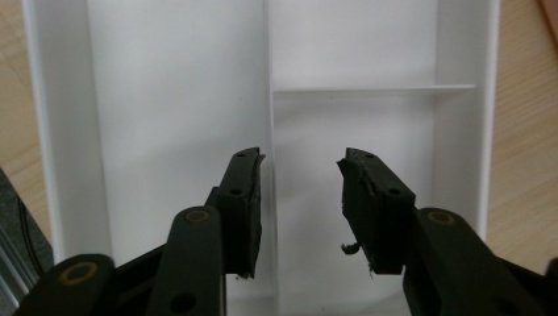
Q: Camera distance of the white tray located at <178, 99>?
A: 123 mm
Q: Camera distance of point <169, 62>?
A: 121 mm
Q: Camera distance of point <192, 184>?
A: 128 mm
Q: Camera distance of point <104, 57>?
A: 119 mm
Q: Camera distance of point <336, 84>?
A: 125 mm
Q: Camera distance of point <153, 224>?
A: 129 mm
